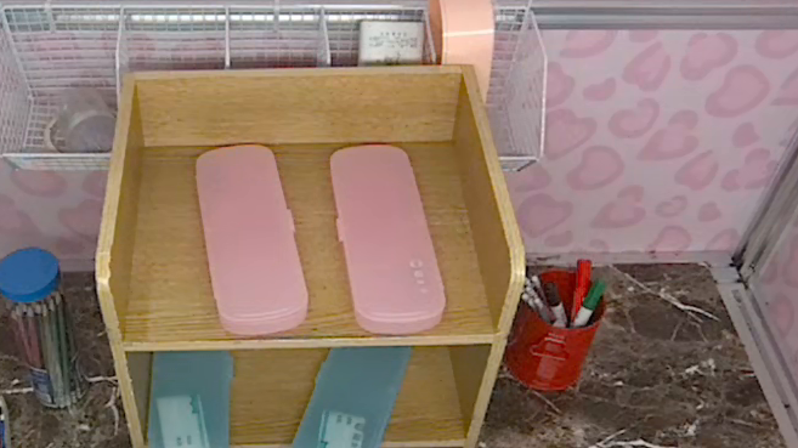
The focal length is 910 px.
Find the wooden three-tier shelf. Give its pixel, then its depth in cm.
(311, 281), 77.7 cm
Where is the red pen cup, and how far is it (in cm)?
(552, 328), 103.3 cm
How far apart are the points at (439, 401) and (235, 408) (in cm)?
19.9
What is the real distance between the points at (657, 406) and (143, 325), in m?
0.666
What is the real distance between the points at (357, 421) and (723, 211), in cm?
69.6
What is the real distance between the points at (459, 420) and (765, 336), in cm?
58.7
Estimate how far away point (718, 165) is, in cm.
116.5
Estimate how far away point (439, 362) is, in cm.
91.1
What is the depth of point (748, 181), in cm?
117.6
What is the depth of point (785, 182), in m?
1.147
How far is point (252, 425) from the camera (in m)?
0.862
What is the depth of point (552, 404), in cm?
108.6
